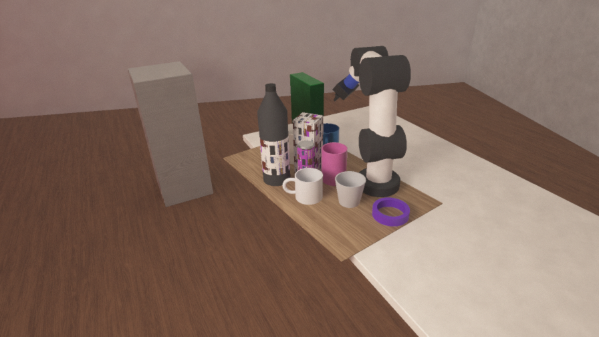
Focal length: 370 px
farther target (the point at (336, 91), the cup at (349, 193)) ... point at (336, 91)
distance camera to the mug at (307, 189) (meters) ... 1.042
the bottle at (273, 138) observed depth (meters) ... 1.073
